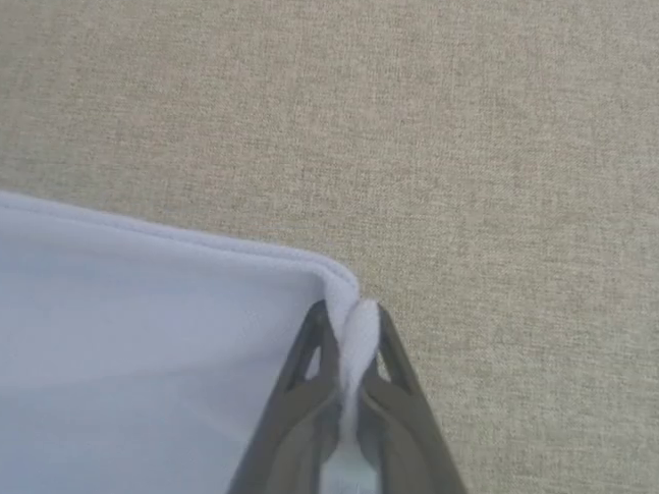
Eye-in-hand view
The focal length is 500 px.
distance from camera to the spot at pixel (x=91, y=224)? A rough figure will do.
Depth: 18 cm.
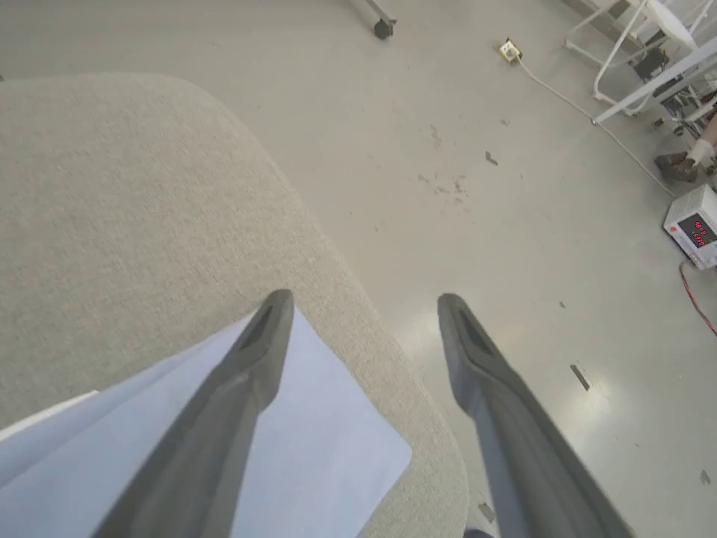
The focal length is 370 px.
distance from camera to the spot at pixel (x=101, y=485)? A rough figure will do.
Depth: 18 cm.
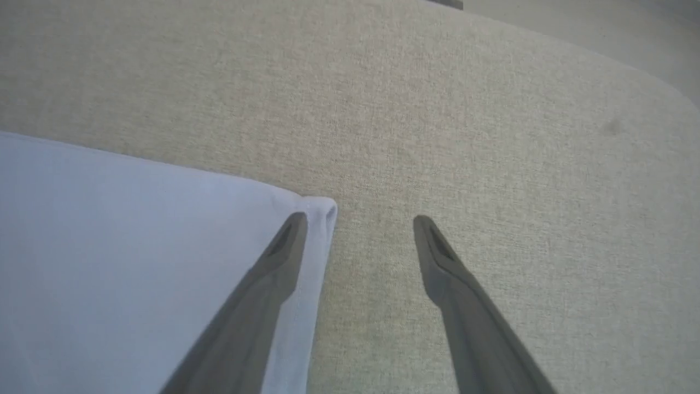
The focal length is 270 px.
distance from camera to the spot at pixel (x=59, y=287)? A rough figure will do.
Depth: 12 cm.
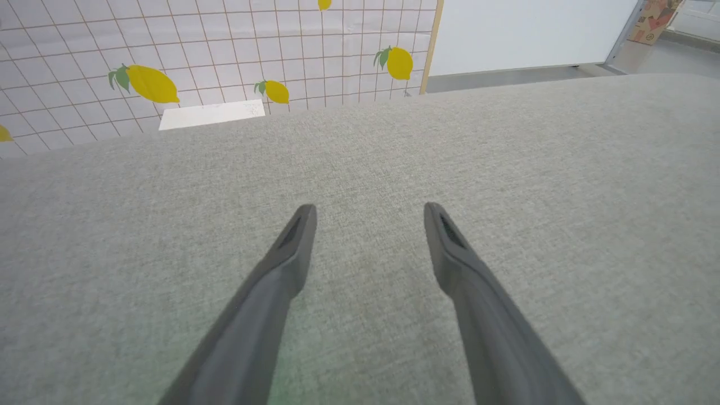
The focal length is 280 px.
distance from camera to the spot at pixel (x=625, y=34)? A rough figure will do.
Depth: 112 cm.
